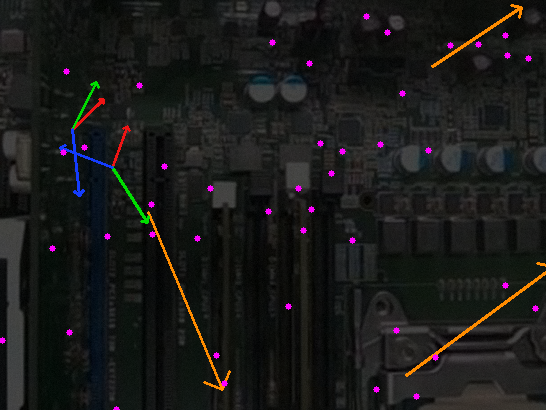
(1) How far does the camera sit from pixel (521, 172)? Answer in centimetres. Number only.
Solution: 22.3
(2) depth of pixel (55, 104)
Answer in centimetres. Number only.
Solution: 15.0
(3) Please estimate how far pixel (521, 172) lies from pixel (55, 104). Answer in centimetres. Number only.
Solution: 14.4
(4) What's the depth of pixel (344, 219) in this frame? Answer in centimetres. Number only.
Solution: 21.7
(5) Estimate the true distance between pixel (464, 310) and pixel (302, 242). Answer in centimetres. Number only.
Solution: 5.5
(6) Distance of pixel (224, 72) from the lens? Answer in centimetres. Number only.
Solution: 21.4
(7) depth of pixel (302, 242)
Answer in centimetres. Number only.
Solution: 21.4
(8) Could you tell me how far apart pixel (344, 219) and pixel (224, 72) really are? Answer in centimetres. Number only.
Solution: 5.8
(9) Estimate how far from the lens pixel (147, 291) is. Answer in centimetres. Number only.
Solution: 20.9
